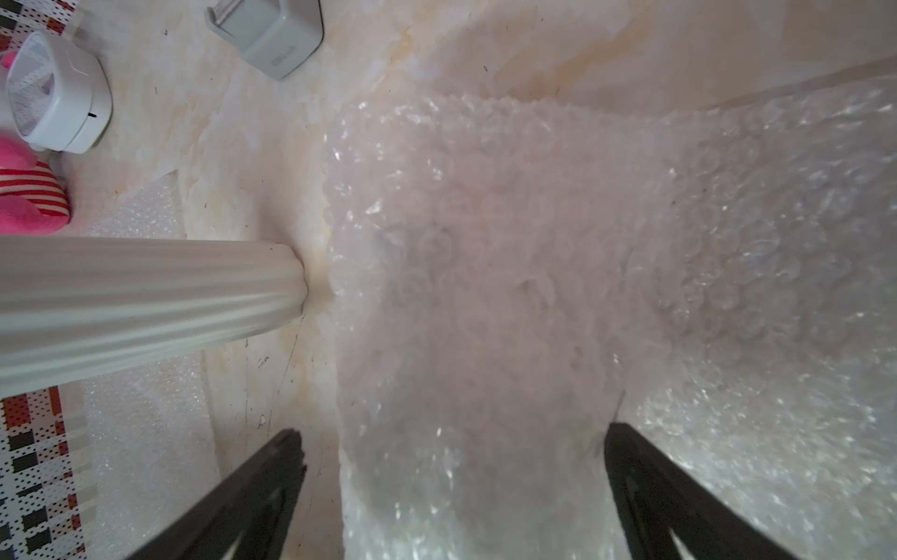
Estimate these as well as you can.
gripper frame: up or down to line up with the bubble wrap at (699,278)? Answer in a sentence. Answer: For pointing at the bubble wrap at (699,278), the required vertical shift in gripper coordinates is up.
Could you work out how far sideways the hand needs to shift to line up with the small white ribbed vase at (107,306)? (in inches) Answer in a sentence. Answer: To be in line with the small white ribbed vase at (107,306), the fingertips should slide 5.6in to the left.
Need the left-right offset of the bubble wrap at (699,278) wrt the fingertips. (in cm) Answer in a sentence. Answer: The arm's lateral step to align the jaws with the bubble wrap at (699,278) is 9.5cm to the right.
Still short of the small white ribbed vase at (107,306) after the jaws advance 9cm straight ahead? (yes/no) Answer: No.
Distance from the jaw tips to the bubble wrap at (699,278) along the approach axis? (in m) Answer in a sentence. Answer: For the fingertips to be even with the bubble wrap at (699,278), the arm must advance 0.046m.
